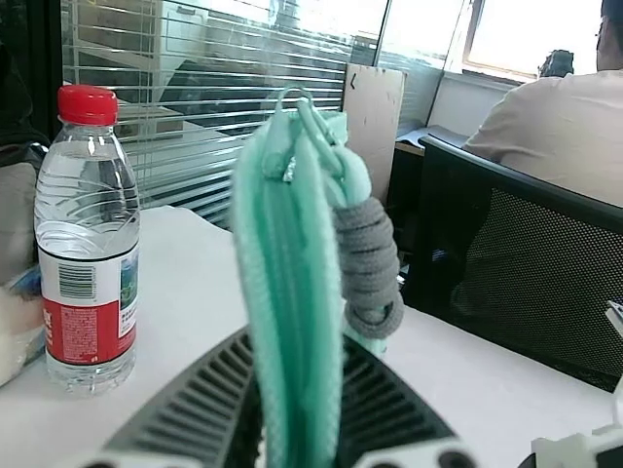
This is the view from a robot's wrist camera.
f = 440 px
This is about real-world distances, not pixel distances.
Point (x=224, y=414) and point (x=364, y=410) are 29 millimetres apart.
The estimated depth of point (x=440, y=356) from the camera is 439 millimetres.
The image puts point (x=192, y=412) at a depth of 90 millimetres.
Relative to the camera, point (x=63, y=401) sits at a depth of 307 millimetres.
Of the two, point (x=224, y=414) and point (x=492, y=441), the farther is point (x=492, y=441).
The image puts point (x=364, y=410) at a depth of 92 millimetres.
